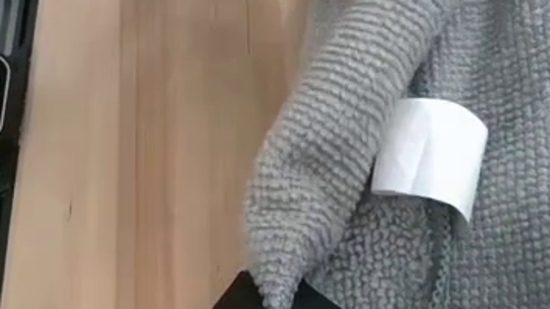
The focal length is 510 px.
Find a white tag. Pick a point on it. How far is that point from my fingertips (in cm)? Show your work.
Where the fingertips would meet: at (281, 296), depth ≈ 10.9 cm
White tag: at (432, 156), depth ≈ 9.8 cm
Ahead = object depth − fingertip depth = 9.8 − 10.9 = -1.1 cm
Right of the fingertips ≈ 2.8 cm
Down from the fingertips ≈ -2.9 cm
Straight-line distance = √(ahead² + right² + down²) = √((-1.1)² + 2.8² + (-2.9)²) = 4.2 cm
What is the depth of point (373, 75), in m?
0.100
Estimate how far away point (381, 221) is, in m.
0.102
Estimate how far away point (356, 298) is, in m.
0.100
